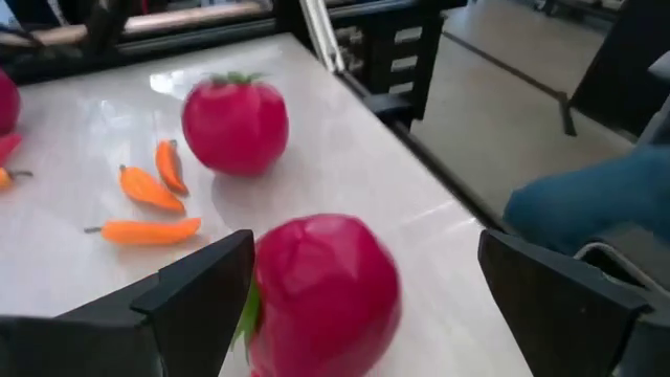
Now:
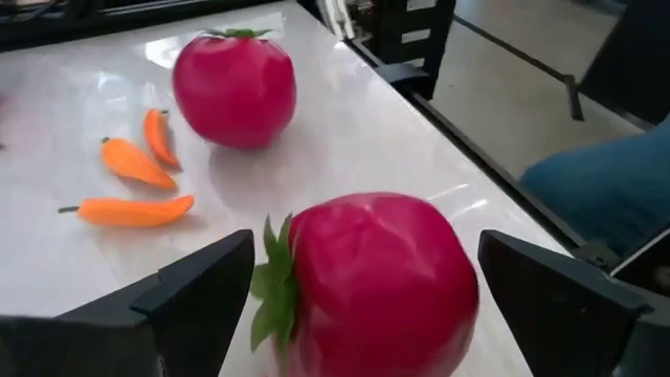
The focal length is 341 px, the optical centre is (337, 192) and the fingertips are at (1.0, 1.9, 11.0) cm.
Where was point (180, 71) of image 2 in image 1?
[188, 113]
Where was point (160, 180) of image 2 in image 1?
[170, 204]
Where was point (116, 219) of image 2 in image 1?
[133, 238]
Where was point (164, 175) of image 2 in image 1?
[174, 199]
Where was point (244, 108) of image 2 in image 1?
[243, 144]
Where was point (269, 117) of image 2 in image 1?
[265, 151]
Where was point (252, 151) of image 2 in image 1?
[250, 178]
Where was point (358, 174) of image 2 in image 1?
[344, 198]
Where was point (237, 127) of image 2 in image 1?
[237, 159]
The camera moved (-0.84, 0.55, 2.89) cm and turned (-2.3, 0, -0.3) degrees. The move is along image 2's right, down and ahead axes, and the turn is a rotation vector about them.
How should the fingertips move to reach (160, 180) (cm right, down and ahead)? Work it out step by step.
In image 1: (170, 204)
Lens distortion: small
Without the rotation = (170, 204) rotated by (2.3, 0, 0.3) degrees = (170, 189)
Disparity in x = 170 - 160 = 10 px
Pixels from centre = 170 - 337 = -167 px
Depth = (focal length · move right - pixels from centre · move ahead) / disparity = (341 · (-0.84) - (-167) · 2.89) / 10 = (-286.44 - (-482.63)) / 10 = 196.19 / 10 = 19.6 cm
Right of the camera = (x - centre x) · depth / focal length = (160 - 337) · 19.6 / 341 = -10.2 cm
Down from the camera = (y - centre y) · depth / focal length = (180 - 192) · 19.6 / 341 = -0.7 cm
From the fingertips = (right, down, depth) - fingertips = (-10.2, -0.7, 19.6) - (1.0, 1.9, 11.0) = (-11.2, -2.6, 8.6) cm
Between the fingers? no
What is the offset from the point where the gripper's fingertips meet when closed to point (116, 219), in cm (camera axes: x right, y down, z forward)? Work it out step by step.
In image 1: (133, 238)
Lens distortion: small
Without the rotation = (133, 238) rotated by (2.3, 0, 0.3) degrees = (134, 223)
Disparity in x = 134 - 116 = 18 px
Pixels from centre = 134 - 337 = -203 px
Depth = (focal length · move right - pixels from centre · move ahead) / disparity = (341 · (-0.84) - (-203) · 2.89) / 18 = (-286.44 - (-586.67)) / 18 = 300.23 / 18 = 16.7 cm
Right of the camera ≈ -11.0 cm
Down from the camera ≈ 1.3 cm
From the fingertips = (right, down, depth) - fingertips = (-11.0, 1.3, 16.7) - (1.0, 1.9, 11.0) = (-12.0, -0.6, 5.7) cm
Between the fingers? no
